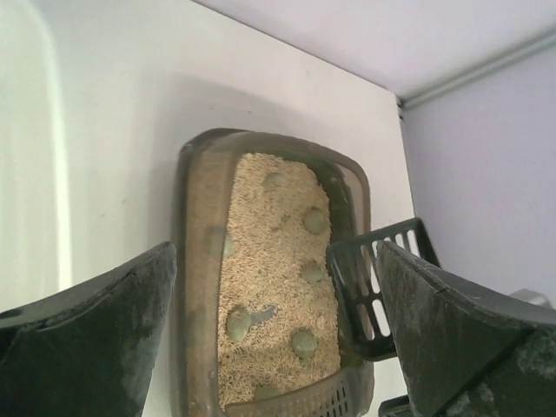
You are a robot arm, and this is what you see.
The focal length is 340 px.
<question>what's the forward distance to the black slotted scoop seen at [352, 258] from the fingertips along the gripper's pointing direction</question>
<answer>The gripper's remaining advance to be level with the black slotted scoop seen at [352, 258] is 8.8 cm.</answer>
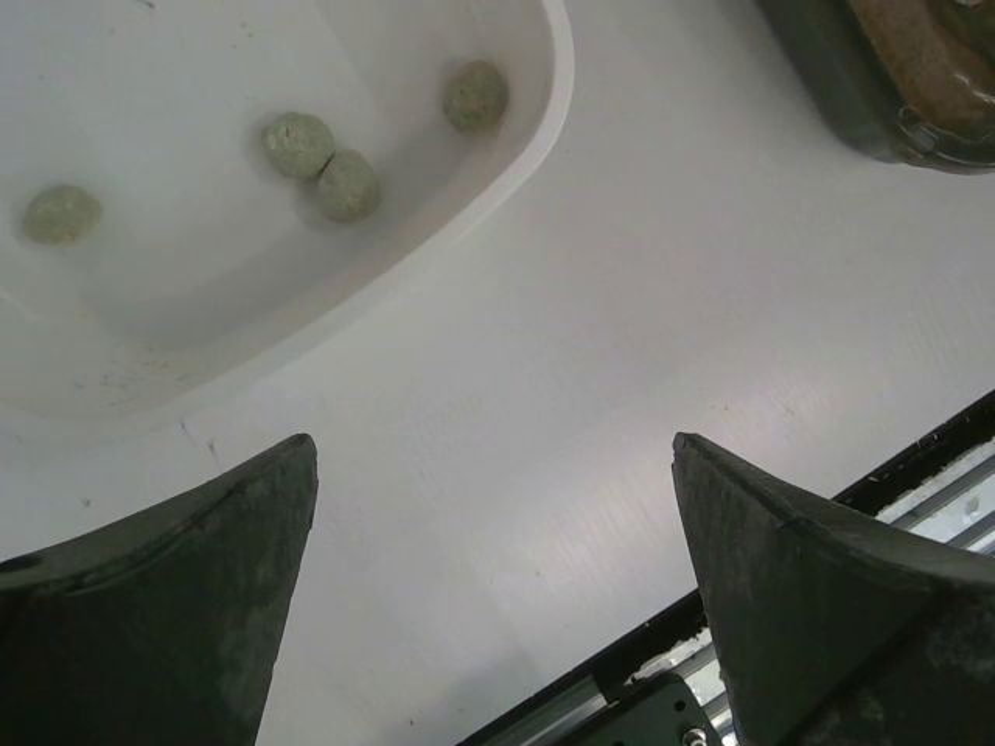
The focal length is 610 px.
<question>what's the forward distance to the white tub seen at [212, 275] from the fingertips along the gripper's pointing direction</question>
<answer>The gripper's remaining advance to be level with the white tub seen at [212, 275] is 14.6 cm.</answer>
